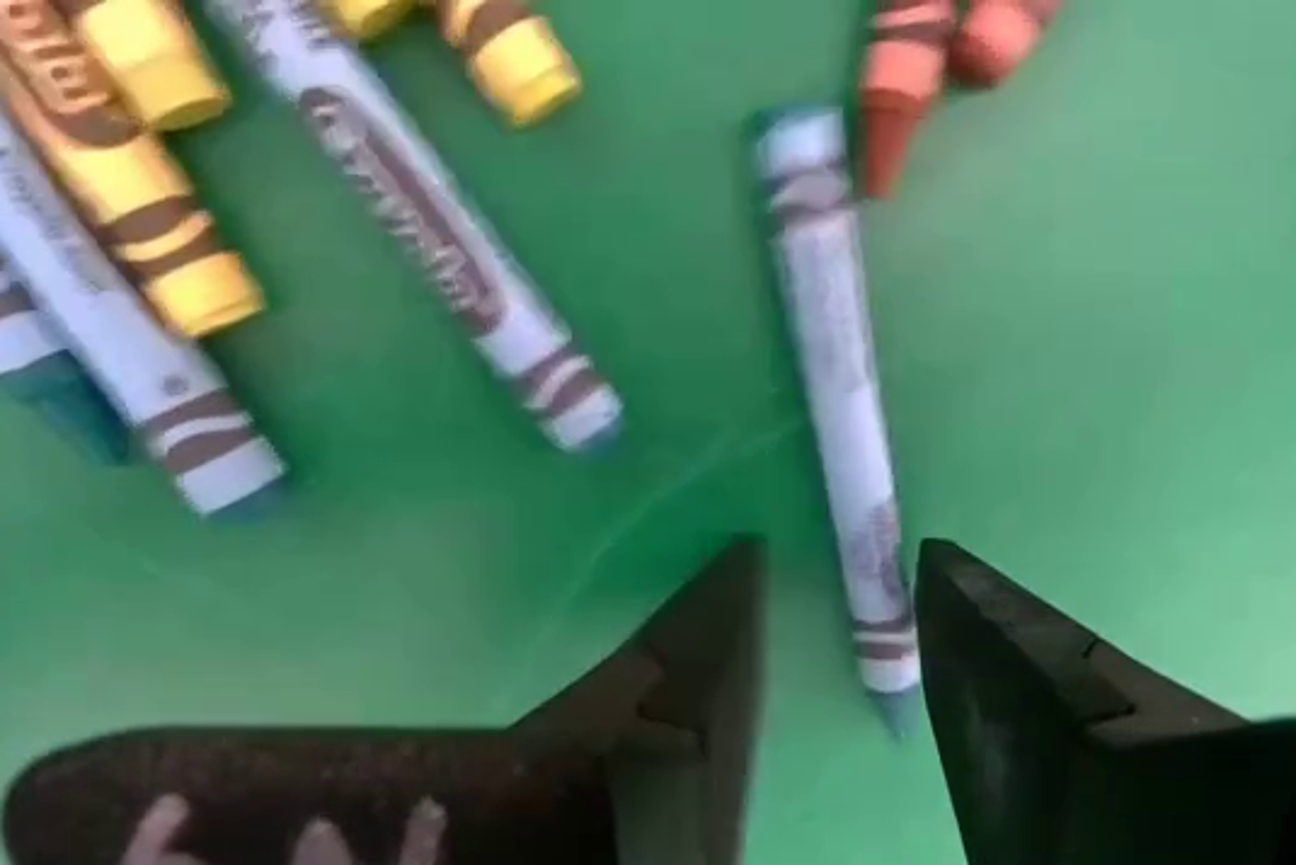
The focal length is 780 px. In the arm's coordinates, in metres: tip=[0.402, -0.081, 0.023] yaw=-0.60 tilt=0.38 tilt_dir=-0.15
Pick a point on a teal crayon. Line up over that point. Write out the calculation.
Teal crayon: at (23, 354)
Going straight down, the gripper lands at: (829, 570)
Error right in the image ≈ -0.084 m
Error up in the image ≈ 0.033 m
Image right, in the arm's axes = (cos(yaw), sin(yaw)) = (cos(-0.60), sin(-0.60)) = (0.825, -0.565)
Image up, in the arm's axes = (-sin(yaw), cos(yaw)) = (0.565, 0.825)
Move = error right × image right + error up × image up = -0.084 × (0.825, -0.565) + 0.033 × (0.565, 0.825) = (-0.051, 0.075) m
Goal = tip + move = (0.402, -0.081) + (-0.051, 0.075) = (0.351, -0.006) m
Length of the move = √((-0.051)² + 0.075²) = 0.091 m
Lined up before the move (within 0.02 m)? 0.091 ≥ 0.02, so no
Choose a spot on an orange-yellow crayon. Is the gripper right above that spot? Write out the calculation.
Orange-yellow crayon: at (899, 59)
Going straight down, the gripper lands at: (829, 570)
Error right in the image ≈ 0.003 m
Error up in the image ≈ 0.065 m
Image right, in the arm's axes = (cos(yaw), sin(yaw)) = (cos(-0.60), sin(-0.60)) = (0.825, -0.565)
Image up, in the arm's axes = (-sin(yaw), cos(yaw)) = (0.565, 0.825)
Move = error right × image right + error up × image up = 0.003 × (0.825, -0.565) + 0.065 × (0.565, 0.825) = (0.039, 0.052) m
Goal = tip + move = (0.402, -0.081) + (0.039, 0.052) = (0.441, -0.029) m
Length of the move = √(0.039² + 0.052²) = 0.065 m
Lined up (within 0.02 m)? 0.065 ≥ 0.02, so no
